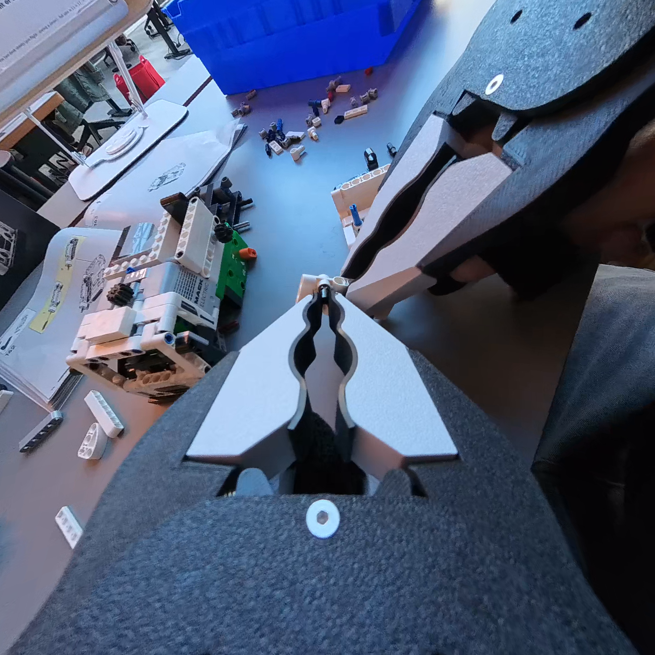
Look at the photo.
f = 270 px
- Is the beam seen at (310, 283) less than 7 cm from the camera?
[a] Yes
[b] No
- b
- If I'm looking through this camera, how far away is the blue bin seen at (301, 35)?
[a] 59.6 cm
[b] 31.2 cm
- b
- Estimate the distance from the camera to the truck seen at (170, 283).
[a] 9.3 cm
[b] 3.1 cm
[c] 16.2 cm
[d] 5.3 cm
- c
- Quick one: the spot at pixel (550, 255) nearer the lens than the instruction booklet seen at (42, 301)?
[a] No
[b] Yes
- b
